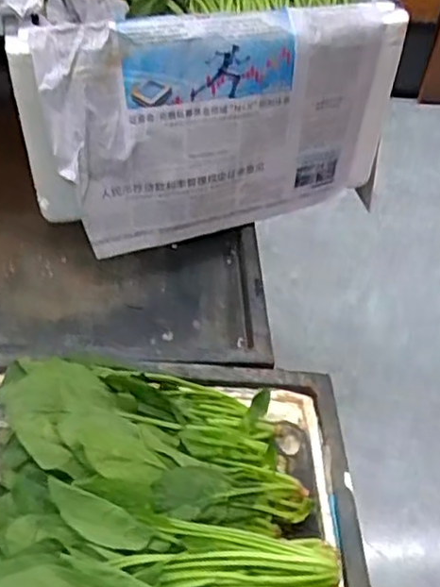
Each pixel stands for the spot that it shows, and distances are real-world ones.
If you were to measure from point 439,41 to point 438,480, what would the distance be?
1.358 m

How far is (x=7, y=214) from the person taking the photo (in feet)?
2.967

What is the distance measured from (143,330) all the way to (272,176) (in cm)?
24.3

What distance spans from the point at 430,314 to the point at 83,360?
1.200 metres

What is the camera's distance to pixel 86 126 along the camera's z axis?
71.4 centimetres

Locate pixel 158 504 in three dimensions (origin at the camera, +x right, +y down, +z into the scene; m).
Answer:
(-0.049, 0.167, 0.536)

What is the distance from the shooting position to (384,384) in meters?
1.543

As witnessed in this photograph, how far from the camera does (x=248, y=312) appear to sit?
2.564 ft

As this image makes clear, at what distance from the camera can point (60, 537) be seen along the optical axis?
1.674ft

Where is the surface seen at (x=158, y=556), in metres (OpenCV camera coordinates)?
(-0.047, 0.198, 0.513)

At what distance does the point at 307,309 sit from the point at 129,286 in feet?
2.796

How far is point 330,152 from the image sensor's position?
83.1 cm

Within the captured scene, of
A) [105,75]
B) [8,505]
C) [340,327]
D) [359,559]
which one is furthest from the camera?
[340,327]

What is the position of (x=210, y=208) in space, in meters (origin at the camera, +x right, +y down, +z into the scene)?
(-0.012, -0.103, 0.813)

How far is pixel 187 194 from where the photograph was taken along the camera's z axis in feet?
2.597

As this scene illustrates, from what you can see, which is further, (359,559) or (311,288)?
(311,288)

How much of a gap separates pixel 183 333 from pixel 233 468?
0.822 feet

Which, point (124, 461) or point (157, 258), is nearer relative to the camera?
point (124, 461)

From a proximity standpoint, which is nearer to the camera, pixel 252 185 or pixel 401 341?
pixel 252 185

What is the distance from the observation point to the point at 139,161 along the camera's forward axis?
75.1cm

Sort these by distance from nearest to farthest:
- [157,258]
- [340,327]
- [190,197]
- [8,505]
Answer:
[8,505]
[190,197]
[157,258]
[340,327]

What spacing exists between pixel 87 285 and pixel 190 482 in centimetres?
35.8

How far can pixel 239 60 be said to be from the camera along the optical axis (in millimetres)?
715
